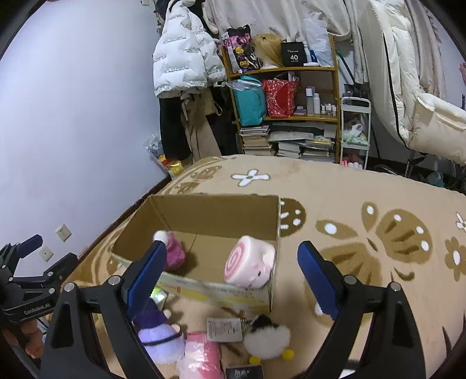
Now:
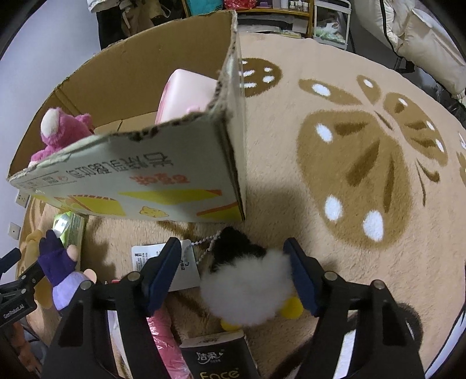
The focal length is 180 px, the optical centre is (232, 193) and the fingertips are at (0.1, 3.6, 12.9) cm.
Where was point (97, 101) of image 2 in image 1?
[180, 218]
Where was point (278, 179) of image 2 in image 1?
[291, 292]
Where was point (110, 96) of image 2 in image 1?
[193, 219]
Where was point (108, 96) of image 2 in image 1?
[191, 219]
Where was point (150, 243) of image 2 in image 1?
[216, 317]
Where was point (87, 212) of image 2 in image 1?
[172, 292]
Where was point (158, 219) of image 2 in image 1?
[223, 306]
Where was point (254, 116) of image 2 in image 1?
[284, 251]
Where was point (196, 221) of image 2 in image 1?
[245, 310]
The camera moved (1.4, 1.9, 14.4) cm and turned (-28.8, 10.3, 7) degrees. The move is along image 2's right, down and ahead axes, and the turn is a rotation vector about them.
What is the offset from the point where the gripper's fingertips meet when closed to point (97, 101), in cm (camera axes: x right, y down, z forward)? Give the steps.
Same point in image 1: (180, 218)
Lens distortion: too large to triangulate
Depth by eye ≈ 16.4 cm
Right of the camera ≈ -17.9 cm
Down from the camera ≈ -12.1 cm
From the fingertips = (right, down, depth) - fingertips = (-17.9, -12.1, 16.4) - (0.1, 3.6, 12.9) = (-18.0, -15.7, 3.5) cm
Between the fingers? no
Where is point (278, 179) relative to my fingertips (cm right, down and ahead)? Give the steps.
Same point in image 1: (291, 292)
Lens distortion: too large to triangulate
Depth by eye ≈ 14.6 cm
Right of the camera = (x - centre x) × depth / focal length = (278 - 232) × 14.6 / 180 = 3.7 cm
Down from the camera = (y - centre y) × depth / focal length = (179 - 193) × 14.6 / 180 = -1.1 cm
From the fingertips = (right, down, depth) - fingertips = (3.7, -1.1, 14.6) - (0.1, 3.6, 12.9) = (3.6, -4.7, 1.7) cm
Between the fingers? no
